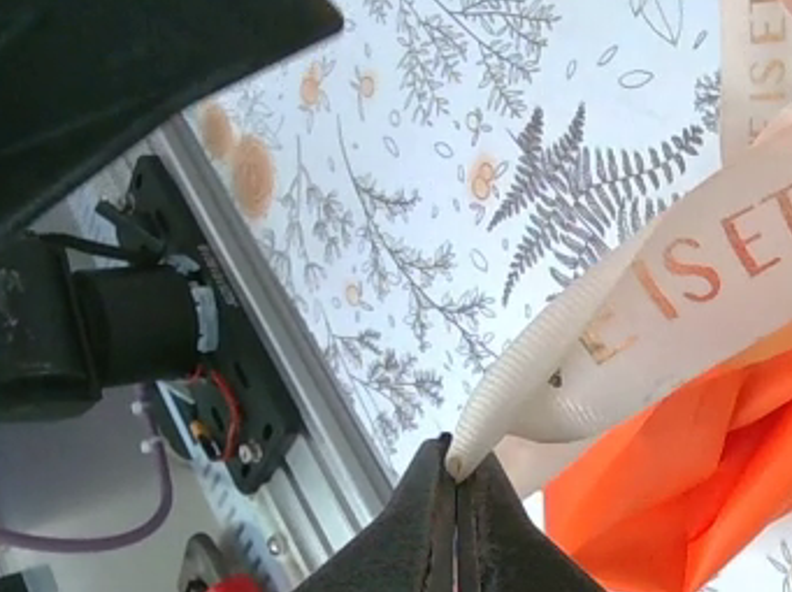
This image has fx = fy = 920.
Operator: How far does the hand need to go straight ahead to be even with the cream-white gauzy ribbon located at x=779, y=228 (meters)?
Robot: ~0.035 m.
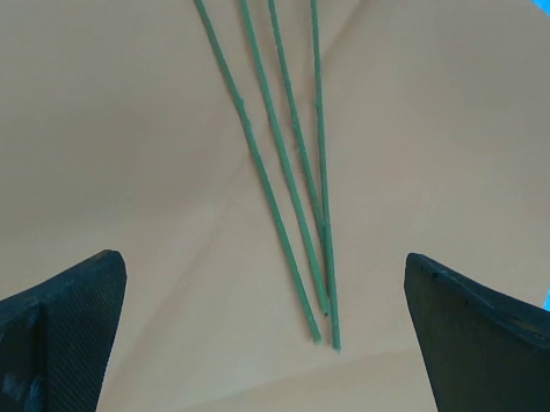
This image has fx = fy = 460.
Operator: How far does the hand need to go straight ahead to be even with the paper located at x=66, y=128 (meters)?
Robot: ~0.150 m.
